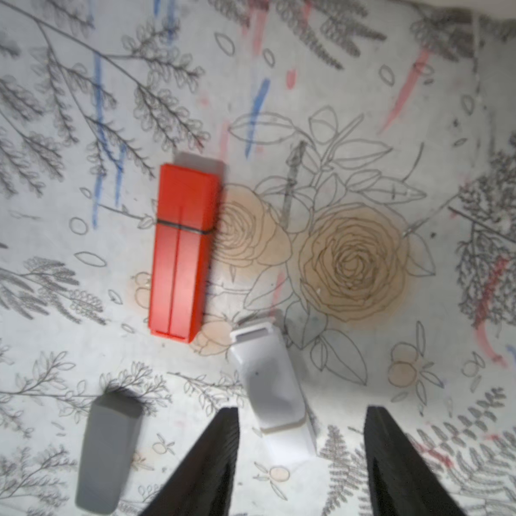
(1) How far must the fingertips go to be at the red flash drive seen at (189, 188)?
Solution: roughly 78 mm
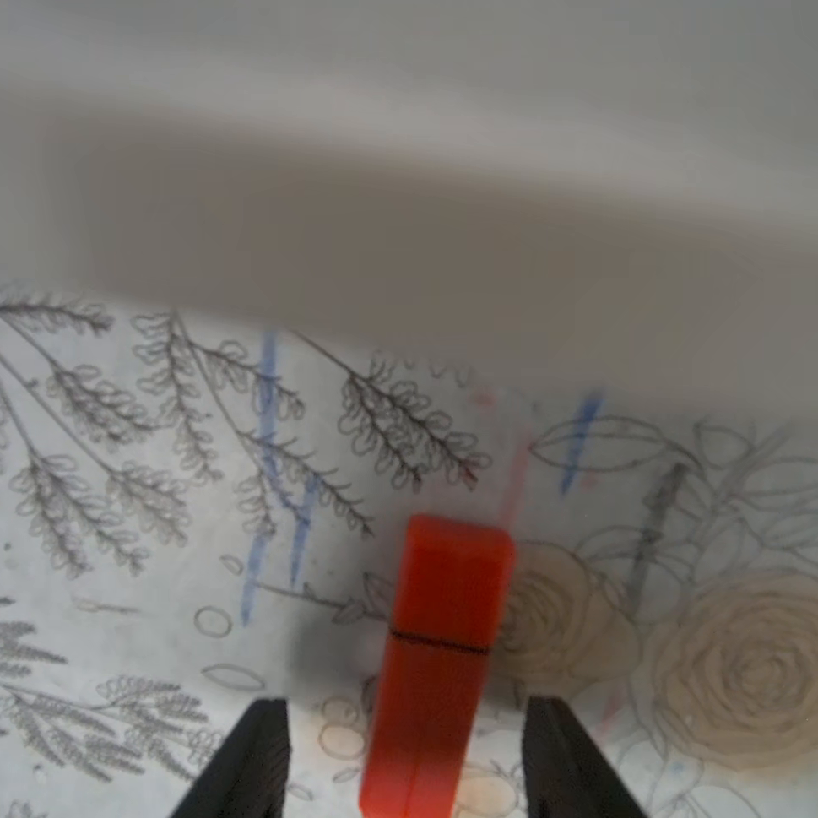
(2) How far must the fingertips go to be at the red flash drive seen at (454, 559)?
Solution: roughly 31 mm
